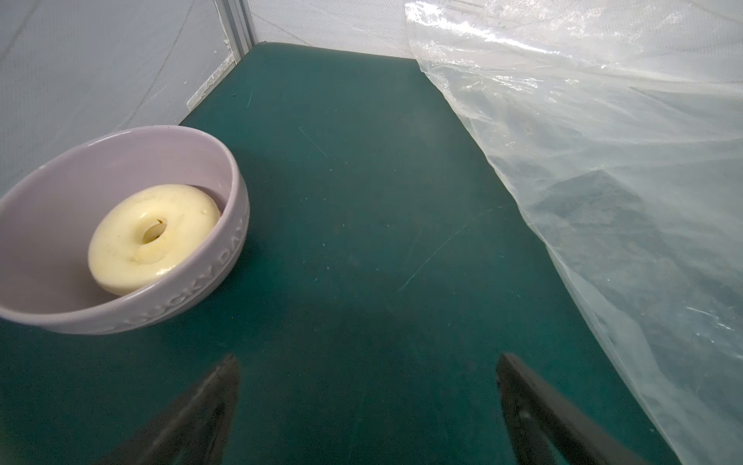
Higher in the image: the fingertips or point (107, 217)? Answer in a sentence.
In the image, point (107, 217) appears higher than the fingertips.
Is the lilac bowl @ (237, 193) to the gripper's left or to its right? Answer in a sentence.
To grasp the lilac bowl, the jaws have to slide left.
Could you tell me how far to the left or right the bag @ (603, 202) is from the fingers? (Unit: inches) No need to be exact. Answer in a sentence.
Laterally, the bag lies away from the gripper tips by 8 inches right.
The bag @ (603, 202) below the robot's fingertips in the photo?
No.
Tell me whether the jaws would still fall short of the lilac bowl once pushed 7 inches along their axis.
No
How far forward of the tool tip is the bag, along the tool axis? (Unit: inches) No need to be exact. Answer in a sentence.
Along where the gripper points, the separation between its tips and the bag is 5 inches.
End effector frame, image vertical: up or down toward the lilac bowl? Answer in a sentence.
In my own camera frame, to point at the lilac bowl I have to go up.
